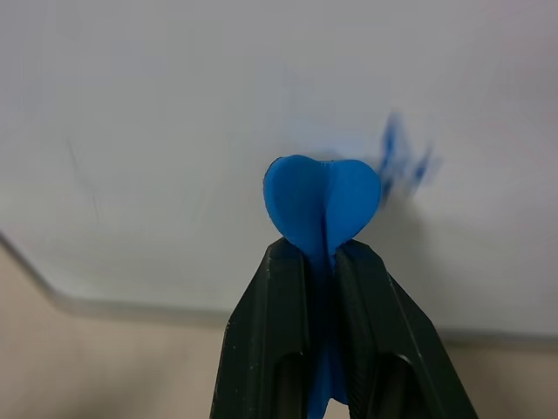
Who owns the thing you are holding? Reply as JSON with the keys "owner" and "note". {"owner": null, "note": "The photo can't show who owns it."}
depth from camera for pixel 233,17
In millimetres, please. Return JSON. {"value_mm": 84}
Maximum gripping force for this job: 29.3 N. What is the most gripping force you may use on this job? 29.3 N
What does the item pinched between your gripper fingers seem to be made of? Soft, bendable material, perhaps foam or cloth
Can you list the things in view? Black gripper fingers, soft blue item, white board-like surface, blue marks, beige surface
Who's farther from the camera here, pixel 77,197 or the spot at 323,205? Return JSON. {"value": "pixel 77,197"}
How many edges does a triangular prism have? Nine
